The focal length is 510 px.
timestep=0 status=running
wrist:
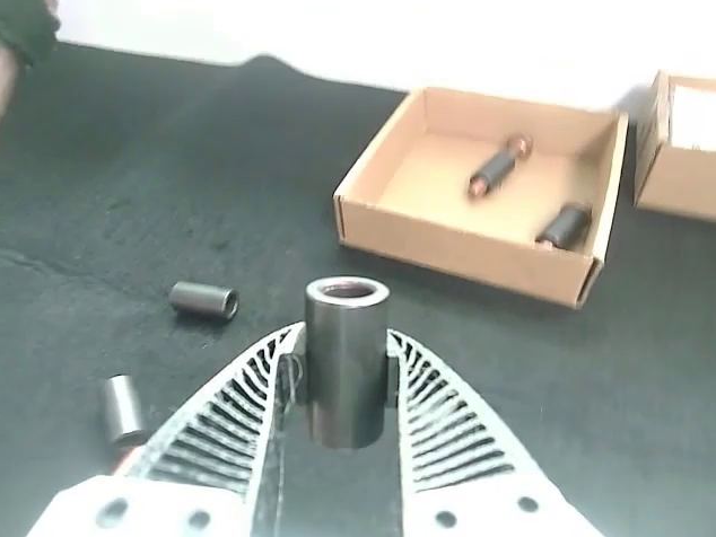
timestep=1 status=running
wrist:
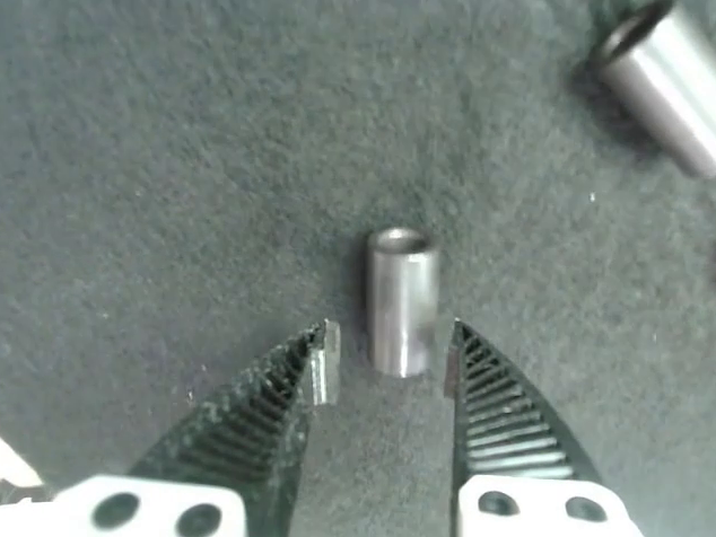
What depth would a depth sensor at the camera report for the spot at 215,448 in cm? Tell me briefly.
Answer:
9.0cm from the camera.
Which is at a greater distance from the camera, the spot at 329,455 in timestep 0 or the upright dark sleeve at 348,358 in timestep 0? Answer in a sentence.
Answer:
The spot at 329,455 in timestep 0 lies farther out.
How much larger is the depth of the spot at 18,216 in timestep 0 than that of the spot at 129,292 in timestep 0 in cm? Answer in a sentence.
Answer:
The spot at 18,216 in timestep 0 is 5.9cm farther back.
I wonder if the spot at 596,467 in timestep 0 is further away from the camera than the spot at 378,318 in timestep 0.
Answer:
Yep.
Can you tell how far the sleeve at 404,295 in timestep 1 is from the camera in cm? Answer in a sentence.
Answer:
It's 13.4cm away.
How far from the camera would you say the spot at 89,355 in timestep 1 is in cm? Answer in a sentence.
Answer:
That's 16.4cm.
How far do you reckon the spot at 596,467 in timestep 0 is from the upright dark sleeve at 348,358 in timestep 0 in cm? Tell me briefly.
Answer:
Roughly 17.5cm in a straight line.
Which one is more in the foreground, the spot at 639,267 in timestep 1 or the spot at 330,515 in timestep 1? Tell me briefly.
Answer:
The spot at 639,267 in timestep 1.
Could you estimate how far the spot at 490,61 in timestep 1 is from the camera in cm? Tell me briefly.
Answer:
Around 12.5cm.
